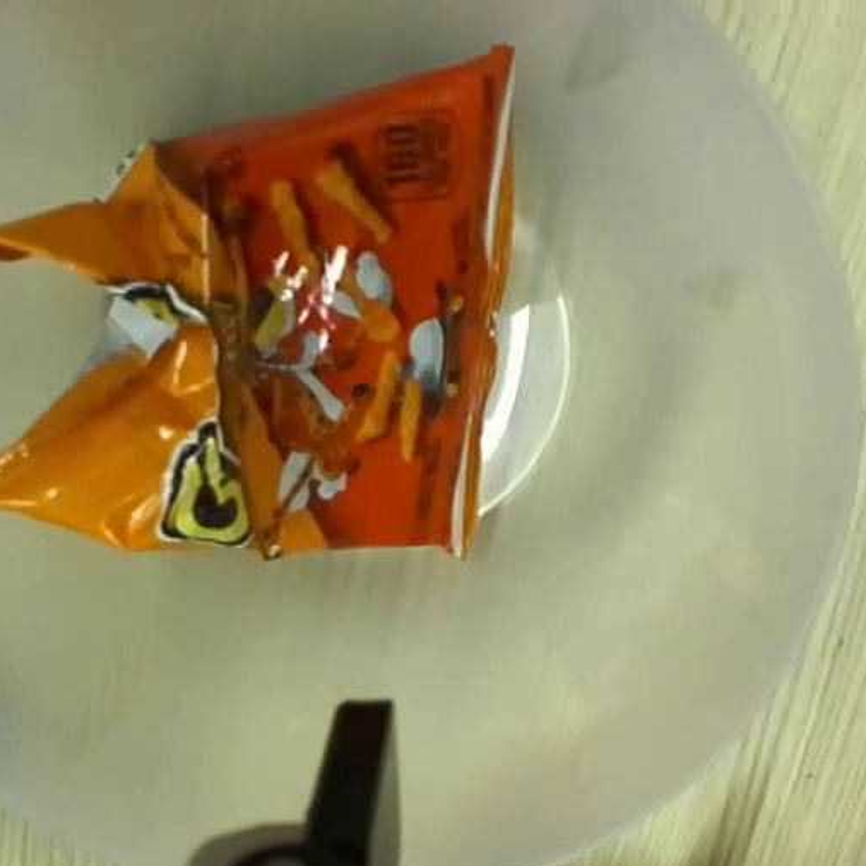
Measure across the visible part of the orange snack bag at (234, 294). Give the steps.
Real size ≈ 8.2 cm
Opposite edges: (222, 544), (243, 123)
Apparent size = √((243 − 222)² + (544 − 123)²) = 422 px
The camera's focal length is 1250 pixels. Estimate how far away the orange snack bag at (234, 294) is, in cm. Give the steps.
Distance from the camera = focal length × real size ÷ apparent size = 1250 × 8.2 ÷ 422 = 24.3 cm
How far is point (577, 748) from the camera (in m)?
0.286
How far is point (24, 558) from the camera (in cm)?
28.1
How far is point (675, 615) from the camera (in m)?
0.284
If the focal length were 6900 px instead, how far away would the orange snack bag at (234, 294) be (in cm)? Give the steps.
Distance from the camera = focal length × real size ÷ apparent size = 6900 × 8.2 ÷ 422 = 134.1 cm
